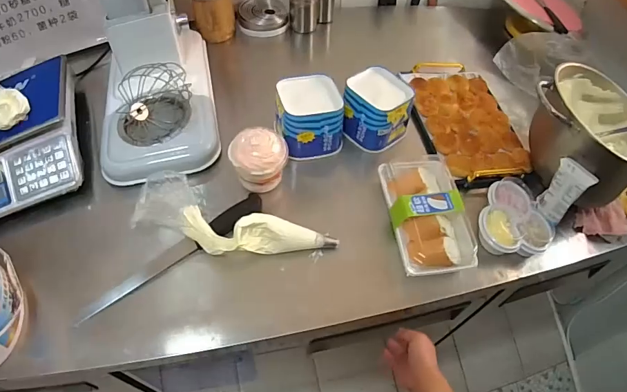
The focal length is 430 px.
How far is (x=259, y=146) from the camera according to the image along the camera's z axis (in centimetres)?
64.5

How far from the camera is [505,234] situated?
65.9 centimetres

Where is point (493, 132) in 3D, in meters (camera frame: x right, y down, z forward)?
(0.367, -0.139, 0.804)

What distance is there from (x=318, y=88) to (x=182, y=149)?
25.8 cm

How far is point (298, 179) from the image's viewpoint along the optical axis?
827 mm

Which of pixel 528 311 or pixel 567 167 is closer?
pixel 567 167

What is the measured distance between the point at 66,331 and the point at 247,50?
0.772 metres

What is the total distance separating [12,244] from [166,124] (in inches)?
14.30

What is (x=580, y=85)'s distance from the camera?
69.4 centimetres

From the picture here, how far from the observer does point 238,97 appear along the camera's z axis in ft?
3.437

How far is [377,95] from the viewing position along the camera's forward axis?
714 mm

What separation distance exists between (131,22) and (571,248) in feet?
3.020

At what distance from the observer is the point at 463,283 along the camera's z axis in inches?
25.85

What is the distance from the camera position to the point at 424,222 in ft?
2.111

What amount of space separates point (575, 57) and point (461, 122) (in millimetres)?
395

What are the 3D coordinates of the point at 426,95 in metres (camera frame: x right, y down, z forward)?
(0.236, -0.209, 0.838)

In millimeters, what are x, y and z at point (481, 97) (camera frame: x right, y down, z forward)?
(369, -222, 860)

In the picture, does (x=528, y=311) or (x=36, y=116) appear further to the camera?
(x=528, y=311)

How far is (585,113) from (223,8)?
0.804 metres

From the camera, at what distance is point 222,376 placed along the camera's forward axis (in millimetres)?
1215
